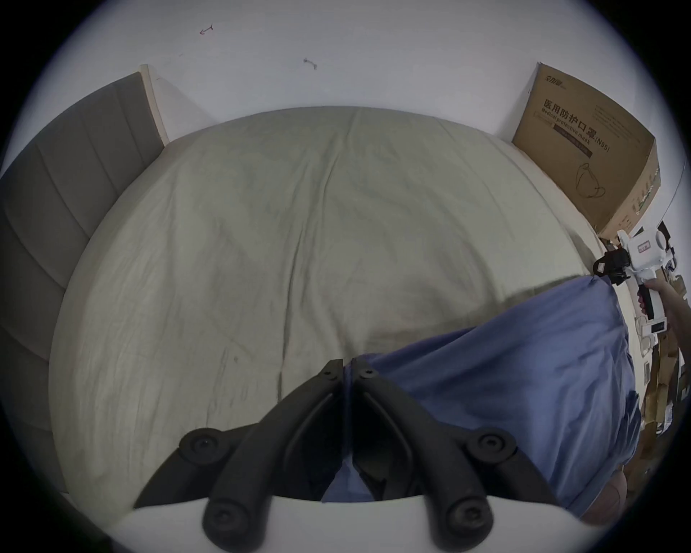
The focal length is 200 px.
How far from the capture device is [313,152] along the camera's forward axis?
0.306m

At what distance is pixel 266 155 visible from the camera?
0.994 feet

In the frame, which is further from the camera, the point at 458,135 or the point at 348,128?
the point at 458,135

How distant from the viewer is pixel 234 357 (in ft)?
0.440

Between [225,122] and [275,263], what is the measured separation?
72.0 centimetres

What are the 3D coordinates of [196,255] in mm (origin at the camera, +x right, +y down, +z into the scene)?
(-162, -24, 184)

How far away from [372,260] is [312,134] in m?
0.350

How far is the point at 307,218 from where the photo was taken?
8.37 inches

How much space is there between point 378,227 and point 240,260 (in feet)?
0.469

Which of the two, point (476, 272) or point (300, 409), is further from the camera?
point (476, 272)

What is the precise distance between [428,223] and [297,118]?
19.24 inches

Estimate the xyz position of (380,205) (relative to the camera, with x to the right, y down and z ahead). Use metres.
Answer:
(0.040, -0.085, 0.229)

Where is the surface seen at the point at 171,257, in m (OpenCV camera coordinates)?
(-0.204, -0.023, 0.181)

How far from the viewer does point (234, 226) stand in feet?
0.674

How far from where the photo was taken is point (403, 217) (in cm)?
21.9

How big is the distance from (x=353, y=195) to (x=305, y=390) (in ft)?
0.719

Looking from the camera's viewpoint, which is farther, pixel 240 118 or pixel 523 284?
pixel 240 118

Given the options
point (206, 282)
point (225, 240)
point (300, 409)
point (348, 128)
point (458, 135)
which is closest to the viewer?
point (300, 409)

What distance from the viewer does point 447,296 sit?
0.168 m

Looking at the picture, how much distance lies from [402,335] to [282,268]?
0.116 metres

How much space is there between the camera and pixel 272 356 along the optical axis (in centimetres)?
13.7

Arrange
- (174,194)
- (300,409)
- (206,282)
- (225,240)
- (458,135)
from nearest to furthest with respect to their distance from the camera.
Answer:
(300,409) → (206,282) → (225,240) → (174,194) → (458,135)

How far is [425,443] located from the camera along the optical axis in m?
0.045
